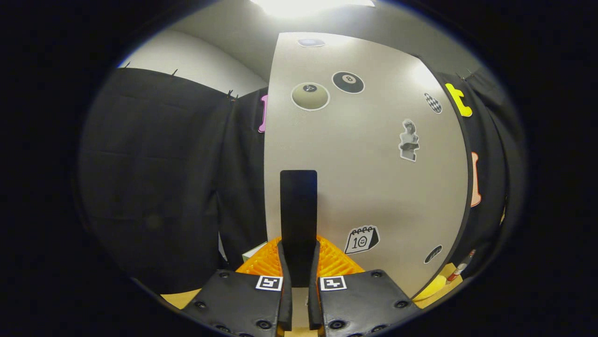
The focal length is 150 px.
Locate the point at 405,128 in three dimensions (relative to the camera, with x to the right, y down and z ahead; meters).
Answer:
(0.148, -0.078, 0.177)

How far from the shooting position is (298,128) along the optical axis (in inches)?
6.86

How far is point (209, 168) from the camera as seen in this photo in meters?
0.855

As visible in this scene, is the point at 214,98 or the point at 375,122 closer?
the point at 375,122

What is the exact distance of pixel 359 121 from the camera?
17.9 cm

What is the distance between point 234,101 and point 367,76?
120.4 cm

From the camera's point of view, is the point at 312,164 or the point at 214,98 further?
the point at 214,98

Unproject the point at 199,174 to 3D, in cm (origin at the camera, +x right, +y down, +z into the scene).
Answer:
(-63.6, -0.2, 78.3)

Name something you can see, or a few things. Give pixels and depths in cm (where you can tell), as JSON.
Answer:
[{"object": "handle", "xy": [299, 210], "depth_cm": 13.6}, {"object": "tabletop", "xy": [179, 298]}, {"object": "booth wall", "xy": [153, 178]}, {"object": "cabinet door", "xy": [369, 178], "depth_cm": 17.7}]

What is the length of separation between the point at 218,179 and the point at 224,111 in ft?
1.959

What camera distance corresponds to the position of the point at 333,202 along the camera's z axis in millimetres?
175

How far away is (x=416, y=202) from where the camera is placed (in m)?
0.176

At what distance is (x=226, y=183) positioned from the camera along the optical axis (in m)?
0.893

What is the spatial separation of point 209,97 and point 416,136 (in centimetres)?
123.1

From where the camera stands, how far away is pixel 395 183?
0.177 metres

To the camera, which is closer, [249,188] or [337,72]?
[337,72]

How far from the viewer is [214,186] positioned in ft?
2.858

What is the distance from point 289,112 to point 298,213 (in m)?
0.135
